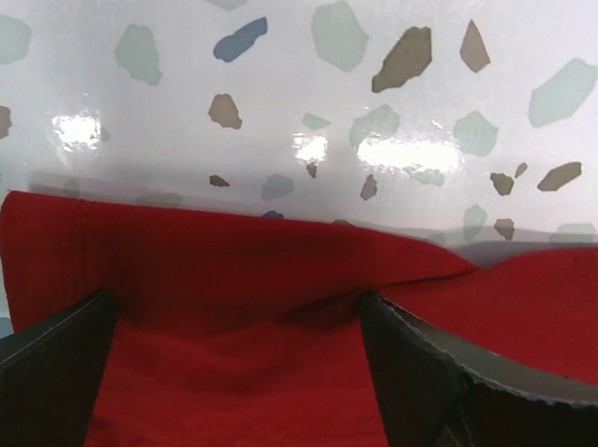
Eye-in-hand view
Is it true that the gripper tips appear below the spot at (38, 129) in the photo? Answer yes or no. yes
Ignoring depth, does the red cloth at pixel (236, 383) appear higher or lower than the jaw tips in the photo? lower
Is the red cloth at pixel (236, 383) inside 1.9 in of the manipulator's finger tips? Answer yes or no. yes
